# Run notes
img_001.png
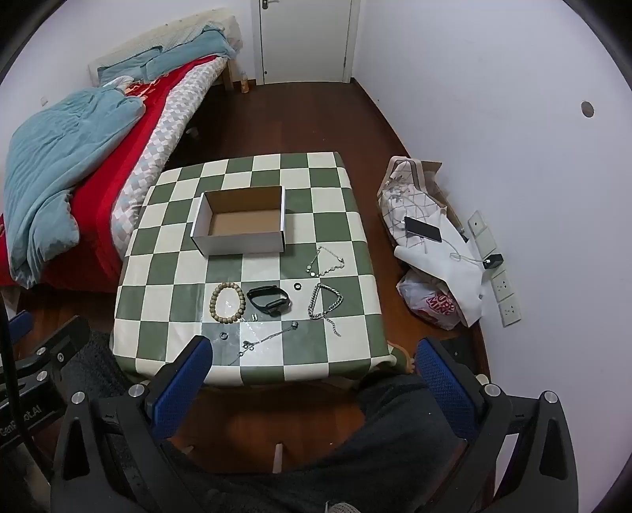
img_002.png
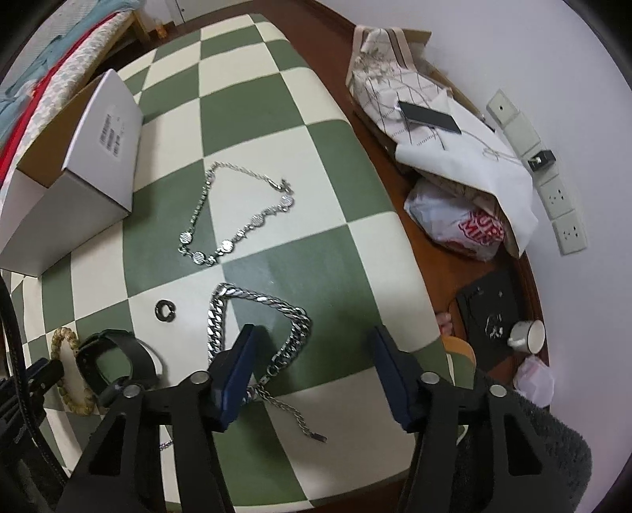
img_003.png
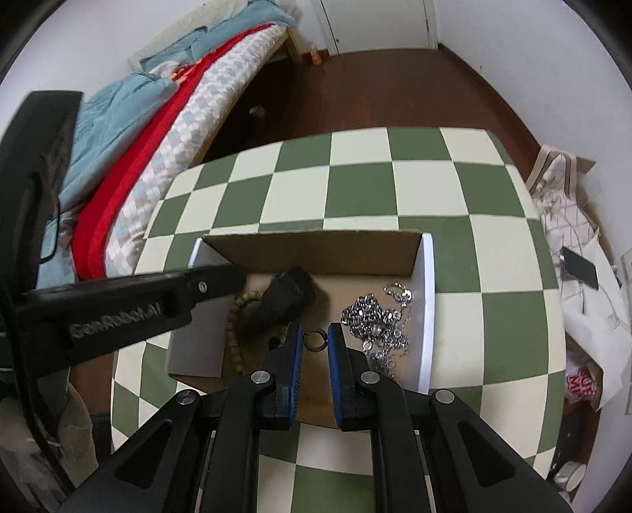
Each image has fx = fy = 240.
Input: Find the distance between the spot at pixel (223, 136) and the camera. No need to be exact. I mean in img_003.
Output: The depth is 122 cm.
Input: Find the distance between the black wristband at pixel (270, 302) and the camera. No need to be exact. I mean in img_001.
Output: Roughly 44 cm.
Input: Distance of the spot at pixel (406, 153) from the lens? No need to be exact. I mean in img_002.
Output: Somewhere near 42 cm.
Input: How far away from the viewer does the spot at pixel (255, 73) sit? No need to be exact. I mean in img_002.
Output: 16 cm or so.
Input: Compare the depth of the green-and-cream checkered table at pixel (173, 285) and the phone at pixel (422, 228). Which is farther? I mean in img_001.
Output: I'd go with the phone.
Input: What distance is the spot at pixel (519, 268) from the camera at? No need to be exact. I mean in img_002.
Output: Its depth is about 54 cm.
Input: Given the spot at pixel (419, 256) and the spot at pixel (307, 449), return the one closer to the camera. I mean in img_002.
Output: That's the spot at pixel (307, 449).
